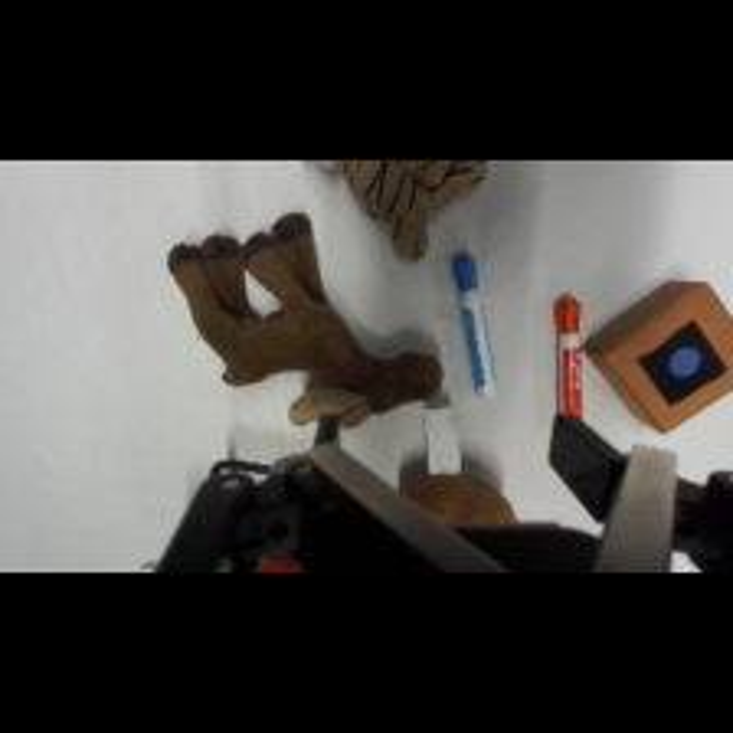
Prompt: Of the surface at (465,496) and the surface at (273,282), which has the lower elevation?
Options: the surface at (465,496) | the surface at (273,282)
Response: the surface at (273,282)

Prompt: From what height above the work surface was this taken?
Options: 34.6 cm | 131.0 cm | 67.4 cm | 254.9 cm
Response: 34.6 cm

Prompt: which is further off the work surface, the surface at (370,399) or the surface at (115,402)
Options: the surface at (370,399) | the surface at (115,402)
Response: the surface at (370,399)

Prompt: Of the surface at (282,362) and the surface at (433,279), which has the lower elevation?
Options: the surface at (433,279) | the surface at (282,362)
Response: the surface at (433,279)

